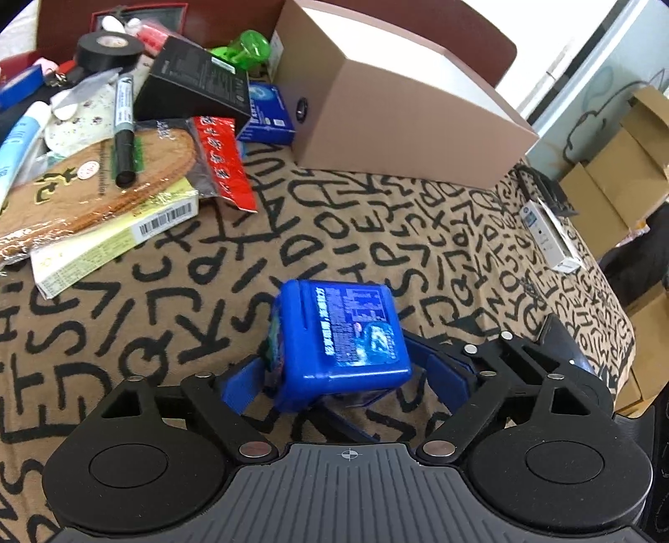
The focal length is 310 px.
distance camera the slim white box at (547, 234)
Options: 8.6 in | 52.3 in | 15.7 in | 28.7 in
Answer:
15.7 in
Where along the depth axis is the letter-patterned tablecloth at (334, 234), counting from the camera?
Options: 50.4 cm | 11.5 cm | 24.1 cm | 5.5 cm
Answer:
24.1 cm
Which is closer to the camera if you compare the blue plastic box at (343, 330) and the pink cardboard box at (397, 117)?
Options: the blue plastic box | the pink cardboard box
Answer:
the blue plastic box
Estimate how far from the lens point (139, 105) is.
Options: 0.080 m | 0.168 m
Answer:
0.168 m
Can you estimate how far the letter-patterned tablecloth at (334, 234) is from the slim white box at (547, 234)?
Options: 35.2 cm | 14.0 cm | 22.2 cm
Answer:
35.2 cm
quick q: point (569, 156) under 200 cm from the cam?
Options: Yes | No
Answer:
Yes
